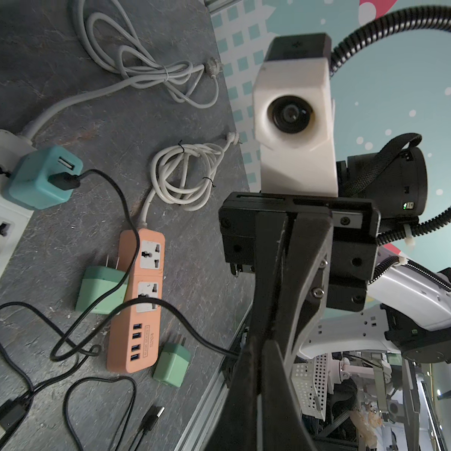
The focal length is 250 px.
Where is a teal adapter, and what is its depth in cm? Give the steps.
Location: (41, 178)
Edges: (30, 209), (57, 145)
Apparent size = √((57 − 30)² + (209 − 145)²) = 69 px
True size ≈ 5.3 cm
Depth = focal length × true size ÷ apparent size = 250 × 5.3 ÷ 69 = 19.2 cm
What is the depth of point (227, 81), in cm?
75.1
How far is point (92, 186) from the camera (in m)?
0.301
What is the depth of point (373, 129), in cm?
66.2
